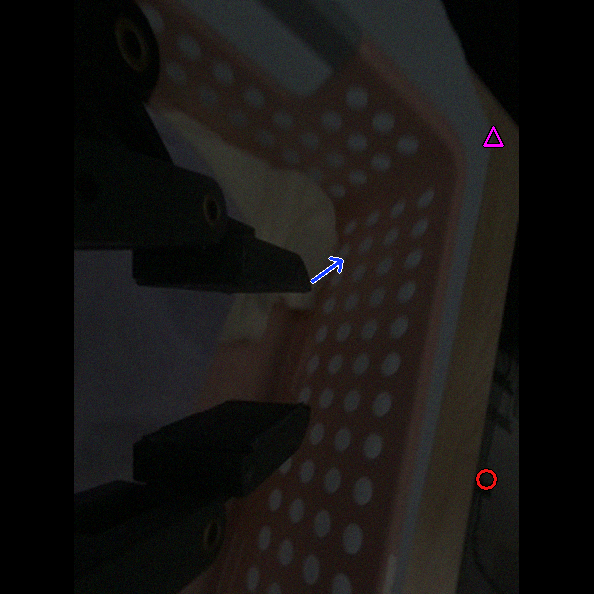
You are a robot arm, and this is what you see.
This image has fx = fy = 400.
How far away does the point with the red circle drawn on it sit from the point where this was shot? 134.6 cm
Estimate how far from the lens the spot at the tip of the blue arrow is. 20.2 cm
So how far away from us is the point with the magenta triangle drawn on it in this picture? 39.2 cm
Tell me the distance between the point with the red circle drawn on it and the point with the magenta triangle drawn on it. 131.7 cm
